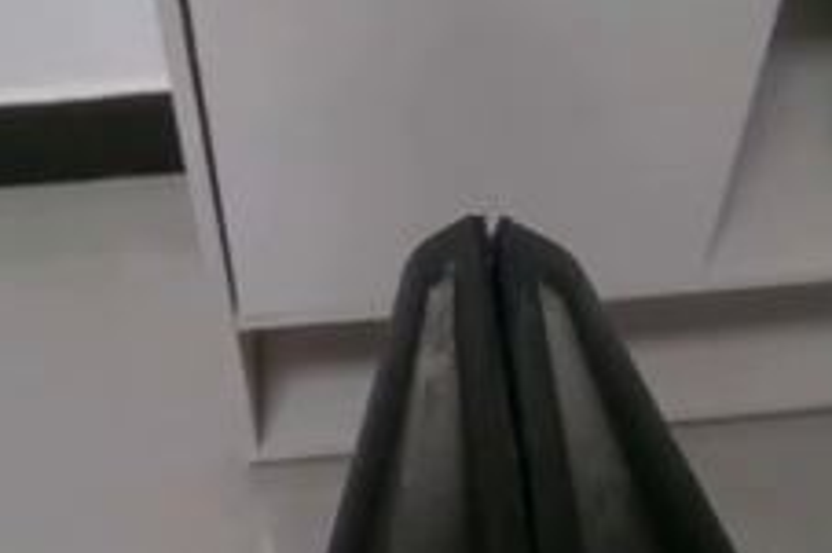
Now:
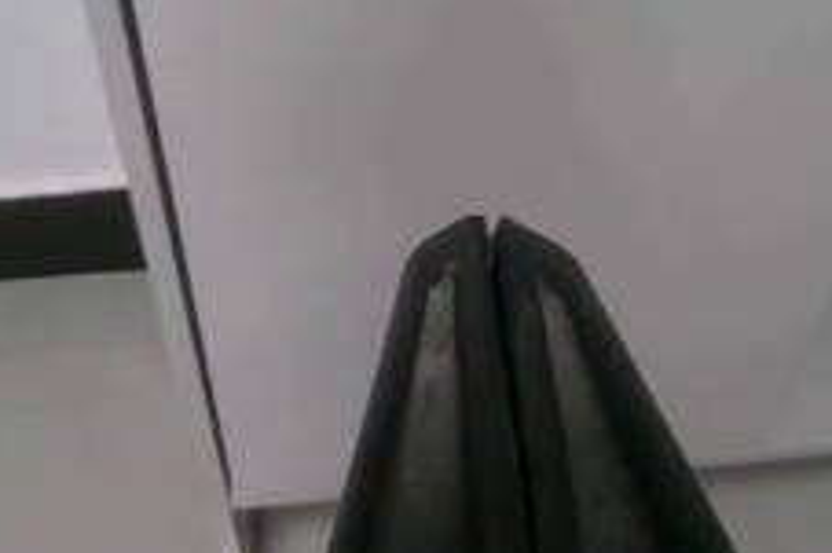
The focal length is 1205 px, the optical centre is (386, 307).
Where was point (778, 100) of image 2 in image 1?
out of view
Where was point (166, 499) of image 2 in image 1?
[180, 366]
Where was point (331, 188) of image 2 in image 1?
out of view
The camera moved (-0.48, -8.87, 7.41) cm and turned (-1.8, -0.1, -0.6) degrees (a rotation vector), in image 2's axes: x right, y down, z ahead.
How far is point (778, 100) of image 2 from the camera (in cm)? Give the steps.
Match in image 1: out of view, so can't triangulate
Depth ≈ 34.5 cm
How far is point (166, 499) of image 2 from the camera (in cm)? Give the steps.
Match in image 1: (180, 366)
Lens distortion: small
Without the rotation = (180, 366) rotated by (1.8, 0.1, 0.6) degrees = (182, 326)
Disparity in y = 326 - 499 = -173 px
Pixels from centre = 326 - 307 = 19 px
Depth = (focal length × move down - pixels from centre × move ahead) / disparity = (1205 × (-8.87) - 19 × 7.41) / (-173) = (-10688.35 - 140.79) / (-173) = -10829.14 / (-173) = 62.6 cm
